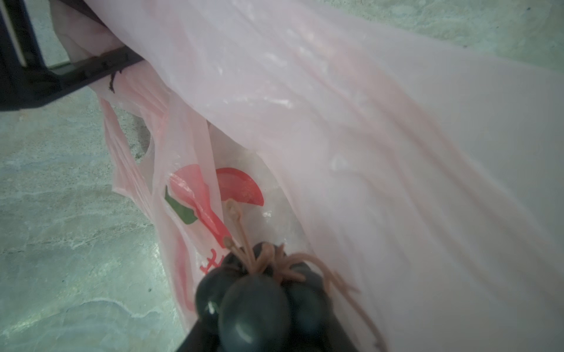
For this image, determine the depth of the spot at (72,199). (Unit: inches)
roughly 7 in

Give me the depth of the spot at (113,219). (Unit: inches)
roughly 7 in

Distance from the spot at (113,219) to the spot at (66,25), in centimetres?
roughly 14 cm

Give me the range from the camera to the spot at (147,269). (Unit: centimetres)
roughly 17 cm

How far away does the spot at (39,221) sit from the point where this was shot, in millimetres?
roughly 183 mm

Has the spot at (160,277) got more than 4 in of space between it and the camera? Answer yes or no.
yes

